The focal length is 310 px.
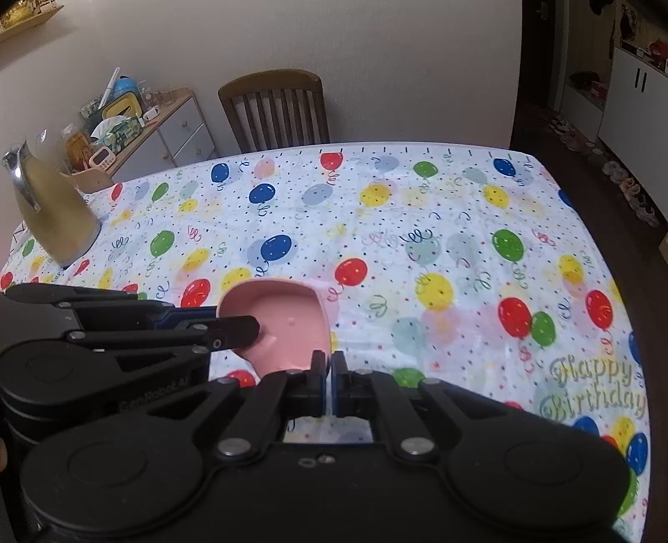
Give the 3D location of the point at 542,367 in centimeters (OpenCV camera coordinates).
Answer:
(21.2, 8.3, 24.7)

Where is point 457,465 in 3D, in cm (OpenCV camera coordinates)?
(2.5, 3.4, 4.8)

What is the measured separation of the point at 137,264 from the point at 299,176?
30.0cm

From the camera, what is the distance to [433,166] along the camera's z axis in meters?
0.45

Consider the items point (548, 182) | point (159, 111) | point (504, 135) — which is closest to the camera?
point (548, 182)

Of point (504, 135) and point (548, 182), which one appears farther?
point (504, 135)

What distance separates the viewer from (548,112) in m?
1.94

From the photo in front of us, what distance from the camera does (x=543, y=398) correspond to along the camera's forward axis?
229 millimetres

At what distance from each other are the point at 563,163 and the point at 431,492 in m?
2.36

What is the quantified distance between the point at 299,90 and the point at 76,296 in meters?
1.08

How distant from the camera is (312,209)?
0.43 m

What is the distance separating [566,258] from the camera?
314 millimetres

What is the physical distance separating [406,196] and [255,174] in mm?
266

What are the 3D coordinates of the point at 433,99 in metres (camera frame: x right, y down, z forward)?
(0.401, -0.702, 0.981)

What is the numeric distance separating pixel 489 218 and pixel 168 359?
1.321ft

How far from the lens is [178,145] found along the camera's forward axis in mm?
961

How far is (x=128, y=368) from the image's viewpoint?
91 mm

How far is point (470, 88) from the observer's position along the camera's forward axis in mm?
913

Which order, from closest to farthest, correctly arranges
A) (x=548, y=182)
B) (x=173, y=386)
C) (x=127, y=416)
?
(x=127, y=416), (x=173, y=386), (x=548, y=182)

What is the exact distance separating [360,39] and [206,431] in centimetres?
117.9

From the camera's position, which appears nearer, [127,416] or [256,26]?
[127,416]

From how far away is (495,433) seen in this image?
5.6 centimetres

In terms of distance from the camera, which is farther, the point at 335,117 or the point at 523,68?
the point at 523,68
